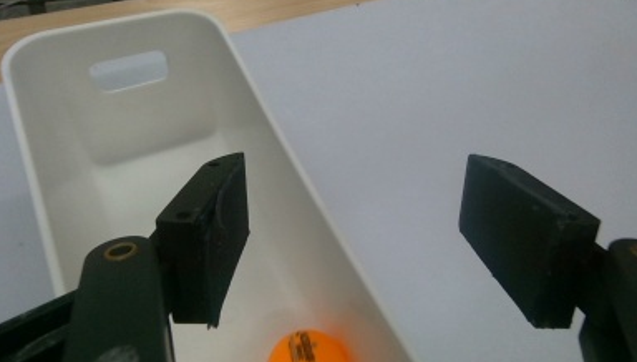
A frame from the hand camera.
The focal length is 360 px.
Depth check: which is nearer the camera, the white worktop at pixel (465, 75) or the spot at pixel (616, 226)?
The spot at pixel (616, 226).
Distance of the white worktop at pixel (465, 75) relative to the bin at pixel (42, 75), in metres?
0.333m.
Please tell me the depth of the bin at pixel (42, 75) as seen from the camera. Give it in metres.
0.177m.
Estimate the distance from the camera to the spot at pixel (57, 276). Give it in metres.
0.118m.
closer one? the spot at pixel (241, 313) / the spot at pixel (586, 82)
The spot at pixel (241, 313).
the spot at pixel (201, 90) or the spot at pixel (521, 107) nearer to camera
The spot at pixel (201, 90).
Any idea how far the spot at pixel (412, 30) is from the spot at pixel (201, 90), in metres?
0.244m.
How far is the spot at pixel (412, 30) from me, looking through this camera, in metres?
0.373m.
